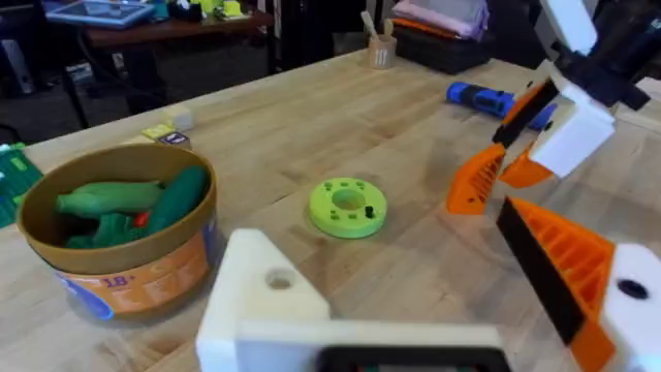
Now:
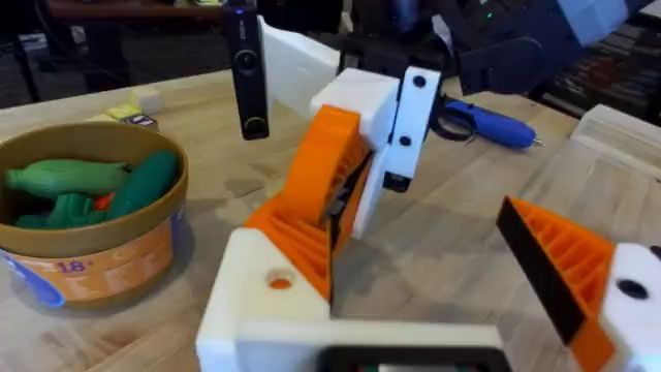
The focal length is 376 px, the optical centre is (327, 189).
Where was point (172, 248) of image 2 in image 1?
[207, 259]
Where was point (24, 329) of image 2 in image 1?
[80, 340]
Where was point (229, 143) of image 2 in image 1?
[258, 153]
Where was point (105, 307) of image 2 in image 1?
[150, 317]
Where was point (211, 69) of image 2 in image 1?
[241, 81]
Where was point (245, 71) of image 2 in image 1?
moved
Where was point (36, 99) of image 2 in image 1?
[85, 125]
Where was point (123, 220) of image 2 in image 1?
[157, 236]
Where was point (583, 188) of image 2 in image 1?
[630, 170]
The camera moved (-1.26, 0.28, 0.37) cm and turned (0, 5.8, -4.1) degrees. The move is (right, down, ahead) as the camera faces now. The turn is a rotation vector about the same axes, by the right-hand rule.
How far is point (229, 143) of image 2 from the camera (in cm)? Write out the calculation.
Same point in image 1: (258, 153)
Lens distortion: small
Corrected for the turn = (258, 153) rotated by (0, -5.8, 4.1) degrees = (221, 146)
Parallax in x = 221 - 229 = -8 px, too small to triangulate
Depth ≈ 51.2 cm
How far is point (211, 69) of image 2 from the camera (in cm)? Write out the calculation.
Same point in image 1: (241, 81)
Lens distortion: small
Corrected for the turn = (241, 81) rotated by (0, -5.8, 4.1) degrees = (208, 71)
Parallax in x = 208 - 211 = -3 px, too small to triangulate
Depth ≈ 261.3 cm
